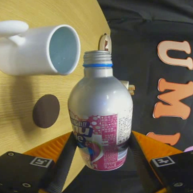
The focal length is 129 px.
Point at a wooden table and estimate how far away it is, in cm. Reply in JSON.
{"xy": [0, 106], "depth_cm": 14.3}
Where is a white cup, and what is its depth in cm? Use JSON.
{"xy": [38, 49], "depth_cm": 12.3}
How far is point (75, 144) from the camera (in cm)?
13.5
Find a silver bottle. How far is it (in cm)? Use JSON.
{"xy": [100, 106], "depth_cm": 10.7}
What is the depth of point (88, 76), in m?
0.122
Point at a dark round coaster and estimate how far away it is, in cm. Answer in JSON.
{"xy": [45, 110], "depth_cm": 26.8}
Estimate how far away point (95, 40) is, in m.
0.578
